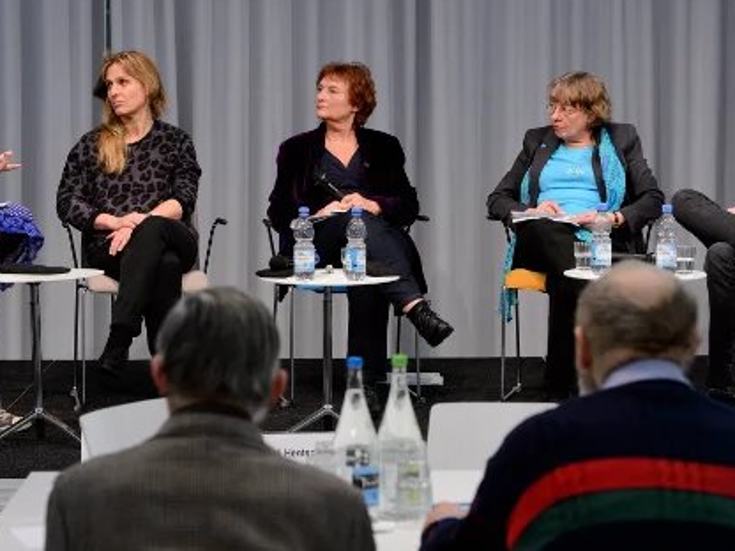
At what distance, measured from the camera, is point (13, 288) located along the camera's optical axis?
705cm

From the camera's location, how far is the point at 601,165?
5.98 m

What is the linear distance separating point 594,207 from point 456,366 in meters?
1.23

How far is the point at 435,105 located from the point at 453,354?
3.86 ft

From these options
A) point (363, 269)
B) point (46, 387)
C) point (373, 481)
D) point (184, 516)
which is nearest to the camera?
point (184, 516)

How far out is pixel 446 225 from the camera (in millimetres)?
7152

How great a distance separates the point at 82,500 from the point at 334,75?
4.21m

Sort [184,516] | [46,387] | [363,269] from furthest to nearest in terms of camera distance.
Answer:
[46,387]
[363,269]
[184,516]

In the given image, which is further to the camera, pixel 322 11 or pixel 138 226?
pixel 322 11

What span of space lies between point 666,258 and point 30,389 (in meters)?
2.62

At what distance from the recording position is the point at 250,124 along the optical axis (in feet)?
23.3

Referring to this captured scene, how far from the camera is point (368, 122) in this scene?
279 inches

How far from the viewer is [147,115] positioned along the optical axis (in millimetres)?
5874

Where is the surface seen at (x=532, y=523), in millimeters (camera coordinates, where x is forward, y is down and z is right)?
(2008, 327, 217)

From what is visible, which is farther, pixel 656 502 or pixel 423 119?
pixel 423 119

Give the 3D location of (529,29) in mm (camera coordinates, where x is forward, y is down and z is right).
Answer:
(7085, -1148, 753)

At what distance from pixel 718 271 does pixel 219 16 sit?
2.77 metres

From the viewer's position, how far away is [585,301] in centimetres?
220

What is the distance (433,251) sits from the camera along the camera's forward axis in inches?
282

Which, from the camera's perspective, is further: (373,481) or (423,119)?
(423,119)

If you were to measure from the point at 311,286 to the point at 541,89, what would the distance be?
2.37 m

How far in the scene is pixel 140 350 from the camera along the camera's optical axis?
709 centimetres

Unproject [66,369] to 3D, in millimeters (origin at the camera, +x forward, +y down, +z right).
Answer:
(6715, 417, -1329)
